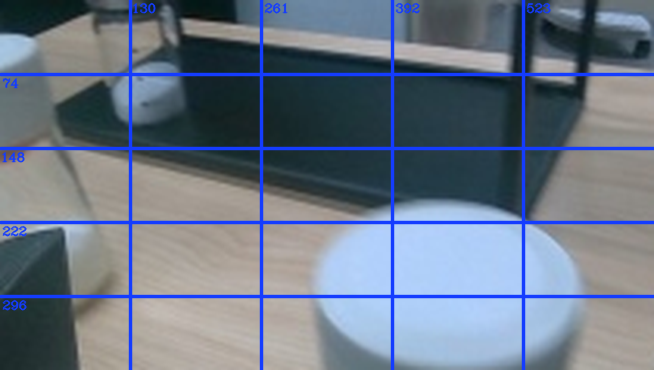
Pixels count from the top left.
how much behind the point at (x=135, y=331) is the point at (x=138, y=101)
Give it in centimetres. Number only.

17.4

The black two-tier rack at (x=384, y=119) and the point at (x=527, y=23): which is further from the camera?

black two-tier rack at (x=384, y=119)

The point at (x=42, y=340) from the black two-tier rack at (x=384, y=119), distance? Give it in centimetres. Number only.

40.0

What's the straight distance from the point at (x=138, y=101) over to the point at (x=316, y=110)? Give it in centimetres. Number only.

12.6

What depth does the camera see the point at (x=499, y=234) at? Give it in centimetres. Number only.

13.3

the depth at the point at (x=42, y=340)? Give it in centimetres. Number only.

8.4

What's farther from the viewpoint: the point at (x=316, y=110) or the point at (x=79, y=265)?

point at (x=316, y=110)

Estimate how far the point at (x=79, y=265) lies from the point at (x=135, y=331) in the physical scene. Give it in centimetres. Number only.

3.9

